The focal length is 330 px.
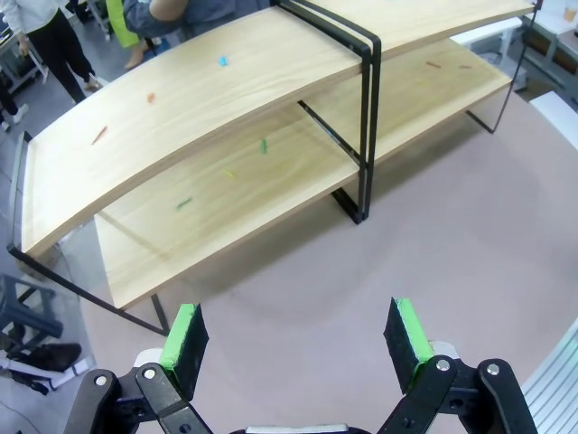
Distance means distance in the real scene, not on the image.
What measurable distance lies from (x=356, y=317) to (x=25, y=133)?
0.567m

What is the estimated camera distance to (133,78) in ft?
1.149

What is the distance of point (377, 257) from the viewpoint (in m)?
0.554

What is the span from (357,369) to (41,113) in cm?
373.1

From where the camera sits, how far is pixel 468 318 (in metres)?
0.476

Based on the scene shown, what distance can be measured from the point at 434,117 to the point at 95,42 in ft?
14.365

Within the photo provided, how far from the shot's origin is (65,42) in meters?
1.827

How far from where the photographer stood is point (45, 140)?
1.079 ft

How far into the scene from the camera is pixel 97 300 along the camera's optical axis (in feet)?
1.156

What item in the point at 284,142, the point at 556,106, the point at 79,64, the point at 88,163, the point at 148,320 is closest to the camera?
the point at 88,163

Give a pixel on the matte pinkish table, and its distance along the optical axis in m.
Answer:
(433, 226), 0.563 m

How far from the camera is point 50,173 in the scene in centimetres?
29.5

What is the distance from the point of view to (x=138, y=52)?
2.572 m

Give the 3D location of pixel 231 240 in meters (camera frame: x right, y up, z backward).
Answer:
(-0.076, -0.025, -0.427)

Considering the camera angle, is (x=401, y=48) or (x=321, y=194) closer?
(x=401, y=48)

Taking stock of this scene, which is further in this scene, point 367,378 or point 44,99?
point 44,99

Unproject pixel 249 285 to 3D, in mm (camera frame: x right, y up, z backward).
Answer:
(-69, -110, -561)

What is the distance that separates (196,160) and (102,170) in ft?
0.780
